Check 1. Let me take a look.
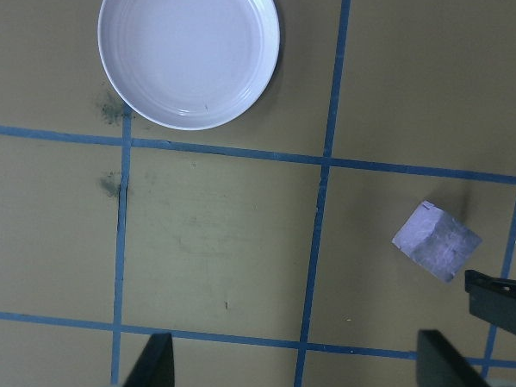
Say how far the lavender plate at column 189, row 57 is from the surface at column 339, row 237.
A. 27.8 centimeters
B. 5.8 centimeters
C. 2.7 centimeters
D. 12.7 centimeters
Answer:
A
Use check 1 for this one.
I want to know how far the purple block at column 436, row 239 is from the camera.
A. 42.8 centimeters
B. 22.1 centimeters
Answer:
A
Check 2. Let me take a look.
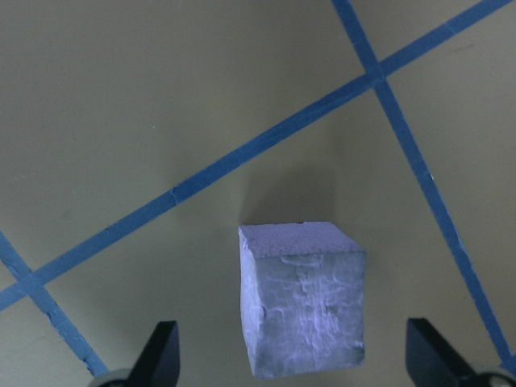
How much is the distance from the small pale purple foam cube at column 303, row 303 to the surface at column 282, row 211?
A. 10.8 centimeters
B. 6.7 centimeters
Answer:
B
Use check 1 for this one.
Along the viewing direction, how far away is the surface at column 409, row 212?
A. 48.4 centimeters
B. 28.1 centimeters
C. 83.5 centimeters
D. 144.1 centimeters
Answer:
A
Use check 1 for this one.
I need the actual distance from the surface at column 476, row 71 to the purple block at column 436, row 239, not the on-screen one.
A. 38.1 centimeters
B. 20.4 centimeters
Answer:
B
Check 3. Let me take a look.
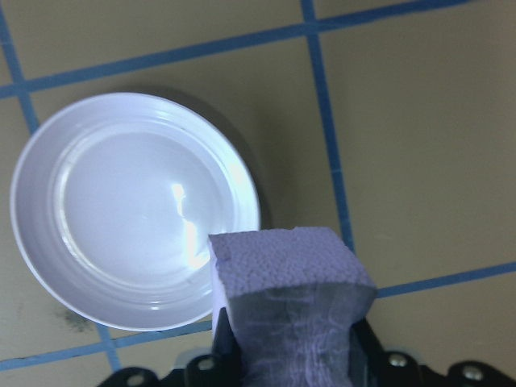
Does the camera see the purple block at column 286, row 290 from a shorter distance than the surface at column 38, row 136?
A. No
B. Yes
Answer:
B
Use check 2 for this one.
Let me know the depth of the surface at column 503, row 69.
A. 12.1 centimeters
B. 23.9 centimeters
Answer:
B
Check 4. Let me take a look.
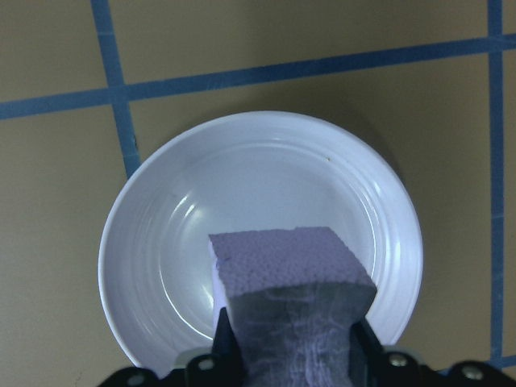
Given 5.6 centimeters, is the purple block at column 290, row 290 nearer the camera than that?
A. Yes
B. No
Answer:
B
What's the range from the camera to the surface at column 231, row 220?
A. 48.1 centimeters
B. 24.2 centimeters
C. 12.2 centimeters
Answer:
B
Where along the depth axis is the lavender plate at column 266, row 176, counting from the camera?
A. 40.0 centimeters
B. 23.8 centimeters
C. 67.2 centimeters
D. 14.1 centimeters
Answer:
B
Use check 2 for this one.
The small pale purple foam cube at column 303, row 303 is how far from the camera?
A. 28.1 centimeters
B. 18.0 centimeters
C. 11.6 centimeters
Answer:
B
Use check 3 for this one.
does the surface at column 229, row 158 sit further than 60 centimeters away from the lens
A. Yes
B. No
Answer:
B
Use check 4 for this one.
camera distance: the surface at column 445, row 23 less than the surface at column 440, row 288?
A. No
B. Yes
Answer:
B
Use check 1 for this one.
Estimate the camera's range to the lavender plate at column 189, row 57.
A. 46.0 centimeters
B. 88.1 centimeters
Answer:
A
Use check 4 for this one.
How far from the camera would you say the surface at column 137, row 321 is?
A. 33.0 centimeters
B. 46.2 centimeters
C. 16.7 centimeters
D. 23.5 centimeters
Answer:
D
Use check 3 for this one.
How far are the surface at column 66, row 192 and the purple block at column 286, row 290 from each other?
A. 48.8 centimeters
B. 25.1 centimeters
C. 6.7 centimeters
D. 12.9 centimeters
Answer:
B
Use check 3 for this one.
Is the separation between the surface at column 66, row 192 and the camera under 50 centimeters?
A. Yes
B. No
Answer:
A
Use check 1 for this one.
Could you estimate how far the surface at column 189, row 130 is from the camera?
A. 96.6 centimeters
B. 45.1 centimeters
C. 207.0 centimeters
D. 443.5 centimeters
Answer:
B
